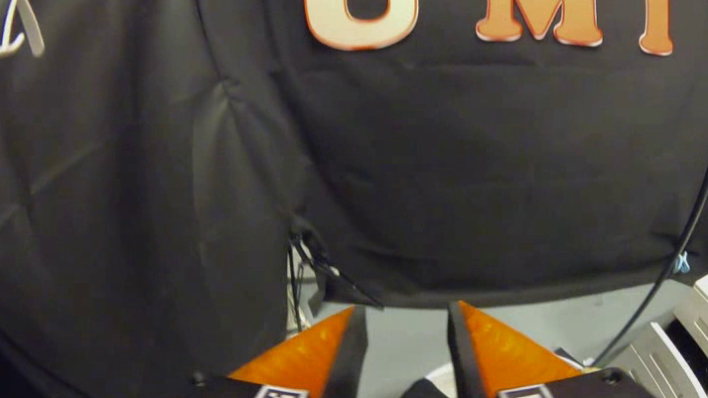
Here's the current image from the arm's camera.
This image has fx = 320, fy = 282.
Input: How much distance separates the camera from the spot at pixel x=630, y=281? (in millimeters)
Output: 910 millimeters
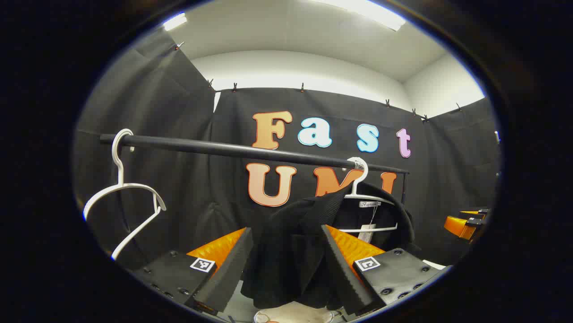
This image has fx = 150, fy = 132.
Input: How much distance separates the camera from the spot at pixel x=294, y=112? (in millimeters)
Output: 1018 millimeters
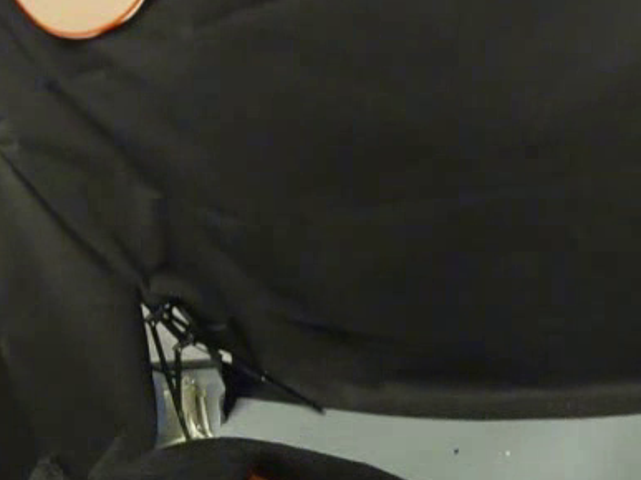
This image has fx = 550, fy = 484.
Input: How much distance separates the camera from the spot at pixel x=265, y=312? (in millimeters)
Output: 1093 millimeters
